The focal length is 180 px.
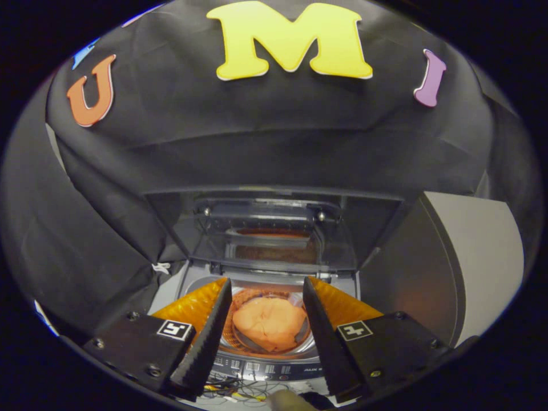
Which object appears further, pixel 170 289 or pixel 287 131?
pixel 170 289

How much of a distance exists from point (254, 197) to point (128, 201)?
0.787m

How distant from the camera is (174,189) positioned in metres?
0.211

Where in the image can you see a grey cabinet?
(472, 262)

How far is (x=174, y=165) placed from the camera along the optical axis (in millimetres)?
528

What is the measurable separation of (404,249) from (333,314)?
0.218 m

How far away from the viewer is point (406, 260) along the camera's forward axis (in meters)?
0.210

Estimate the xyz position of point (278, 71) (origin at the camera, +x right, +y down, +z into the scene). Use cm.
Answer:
(1.1, -35.4, 30.8)

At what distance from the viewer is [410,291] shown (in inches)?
6.73

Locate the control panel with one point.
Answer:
(266,365)

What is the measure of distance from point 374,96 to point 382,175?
32.4 centimetres

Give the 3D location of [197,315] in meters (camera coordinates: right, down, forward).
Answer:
(-0.045, 0.075, 0.083)

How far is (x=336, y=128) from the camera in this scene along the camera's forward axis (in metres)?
0.436

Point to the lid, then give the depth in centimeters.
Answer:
(272, 231), 24.0 centimeters

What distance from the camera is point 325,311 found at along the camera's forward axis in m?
0.091

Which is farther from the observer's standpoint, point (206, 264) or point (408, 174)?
point (408, 174)

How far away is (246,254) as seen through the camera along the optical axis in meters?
0.294

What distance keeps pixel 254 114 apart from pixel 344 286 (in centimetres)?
49.0

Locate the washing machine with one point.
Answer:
[266, 342]

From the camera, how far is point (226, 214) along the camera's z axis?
0.225 m

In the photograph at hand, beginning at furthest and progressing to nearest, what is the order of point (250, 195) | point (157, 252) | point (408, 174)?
1. point (157, 252)
2. point (408, 174)
3. point (250, 195)
